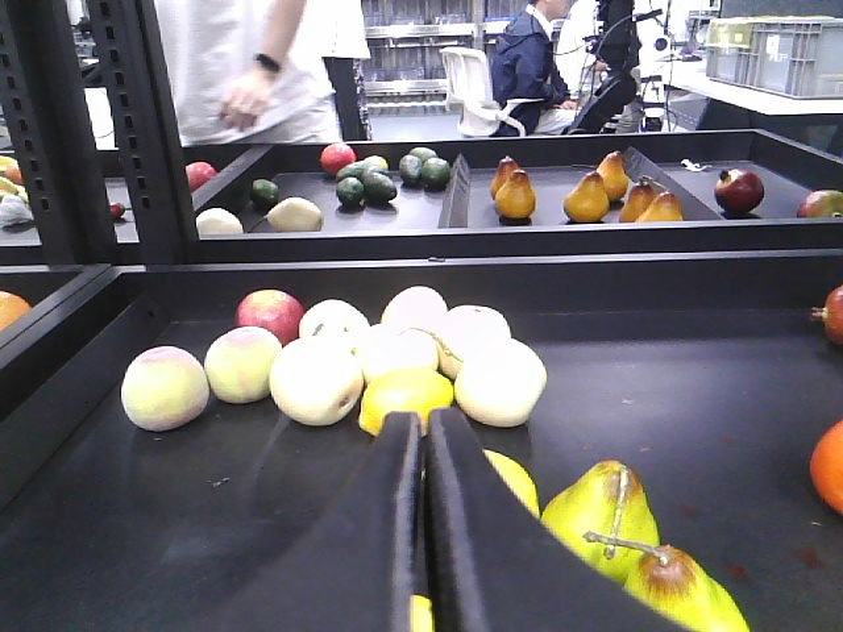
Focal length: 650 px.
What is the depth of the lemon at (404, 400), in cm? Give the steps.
Physical size: about 8.3 cm
Edge pixels: (360, 401), (453, 399)
Size in the image = sqrt((453 - 360)^2 + (401 - 399)^2) = 93 px
Depth = focal length * physical size / size in the image = 650 * 8.3 / 93 = 58.0 cm
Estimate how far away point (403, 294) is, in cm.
72.9
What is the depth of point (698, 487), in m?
0.524
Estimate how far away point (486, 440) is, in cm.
59.0
